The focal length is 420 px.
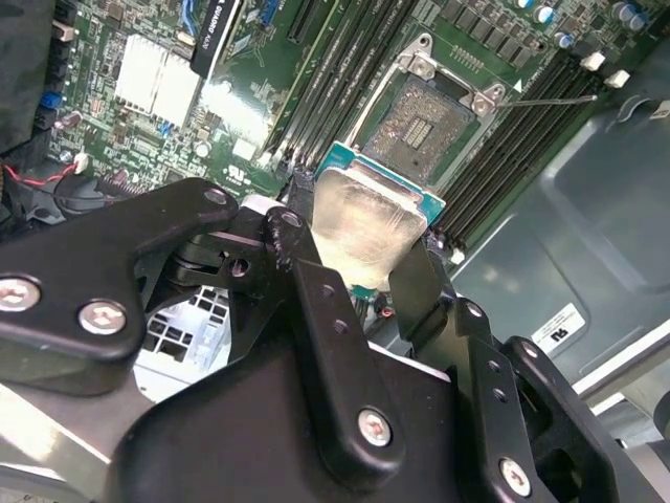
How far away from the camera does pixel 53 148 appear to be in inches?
11.27

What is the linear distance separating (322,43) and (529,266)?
18.6 cm

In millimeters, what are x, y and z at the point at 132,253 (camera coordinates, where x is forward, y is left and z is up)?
(74, 36, -1)

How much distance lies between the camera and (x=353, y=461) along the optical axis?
2.23 inches

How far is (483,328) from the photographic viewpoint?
0.114 metres

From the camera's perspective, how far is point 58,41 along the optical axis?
0.243 meters

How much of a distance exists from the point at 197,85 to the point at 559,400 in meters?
0.248

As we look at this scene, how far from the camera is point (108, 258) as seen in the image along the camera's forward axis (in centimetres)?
7.0

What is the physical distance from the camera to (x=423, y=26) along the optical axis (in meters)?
0.238

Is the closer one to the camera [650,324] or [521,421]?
[521,421]

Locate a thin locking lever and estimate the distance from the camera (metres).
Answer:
(548, 102), 0.257 metres

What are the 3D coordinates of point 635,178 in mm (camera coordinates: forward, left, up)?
(221, -163, 38)

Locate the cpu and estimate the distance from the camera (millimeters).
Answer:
(365, 223), 146 millimeters

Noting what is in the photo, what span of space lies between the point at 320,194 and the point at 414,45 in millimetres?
153

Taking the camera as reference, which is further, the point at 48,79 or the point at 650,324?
the point at 48,79

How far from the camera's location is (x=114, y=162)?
29.2 centimetres

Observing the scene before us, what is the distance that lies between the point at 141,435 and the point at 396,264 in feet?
0.380

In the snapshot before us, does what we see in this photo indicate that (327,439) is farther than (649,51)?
No

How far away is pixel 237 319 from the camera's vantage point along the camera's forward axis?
0.104m
